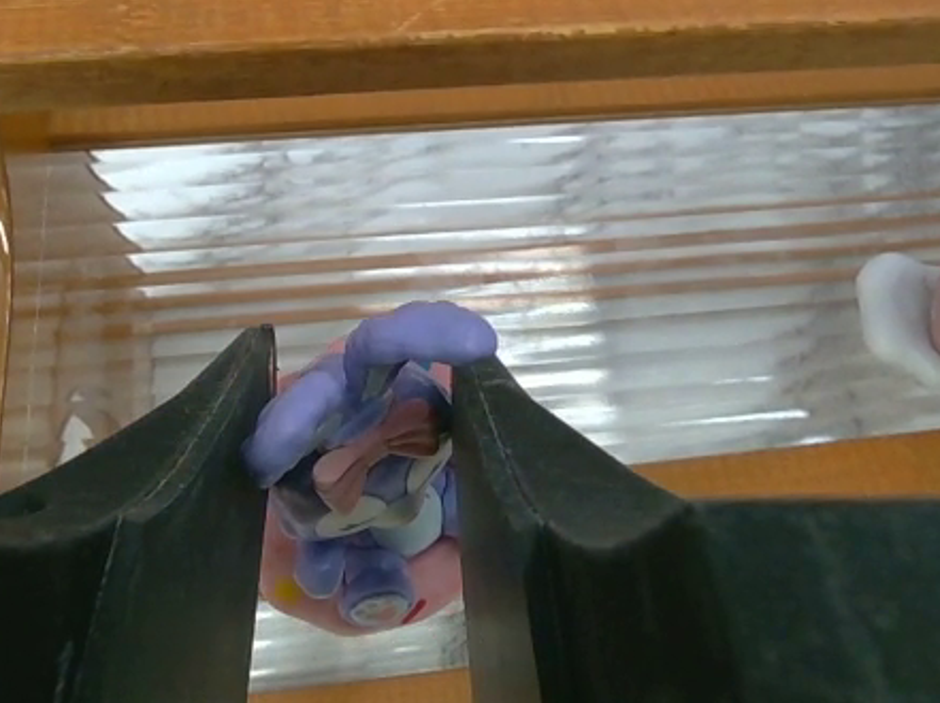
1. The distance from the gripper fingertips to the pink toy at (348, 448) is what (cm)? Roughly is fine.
2cm
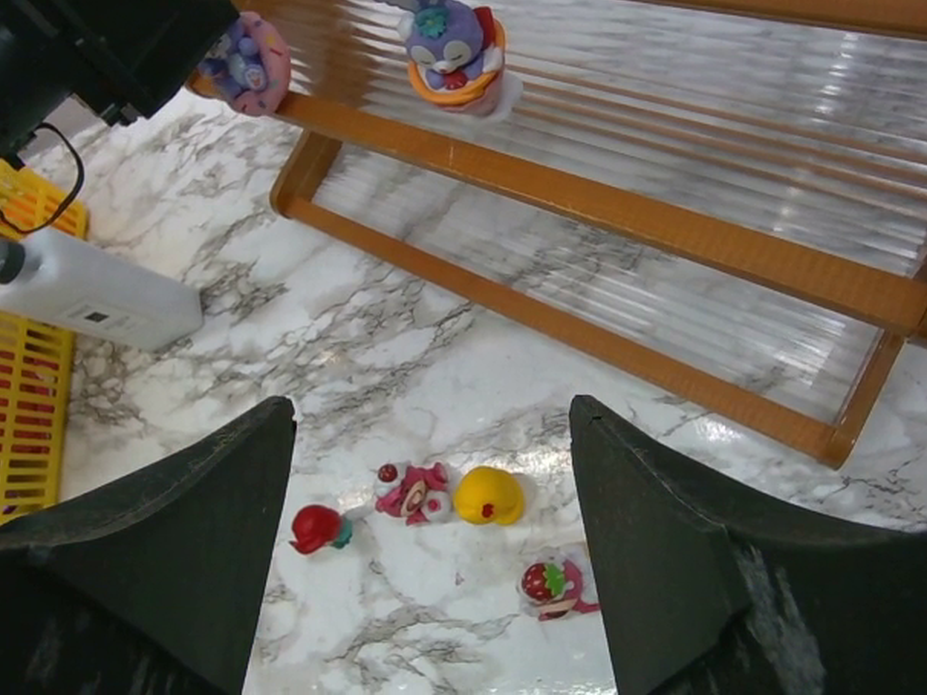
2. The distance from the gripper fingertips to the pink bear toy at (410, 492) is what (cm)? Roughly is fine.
28cm
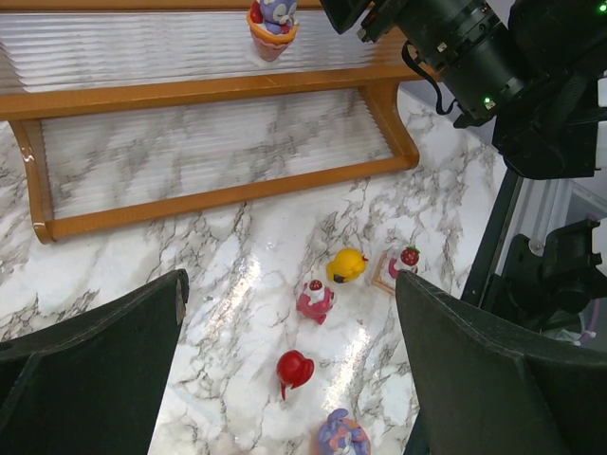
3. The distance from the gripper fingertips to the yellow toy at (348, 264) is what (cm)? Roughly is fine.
29cm
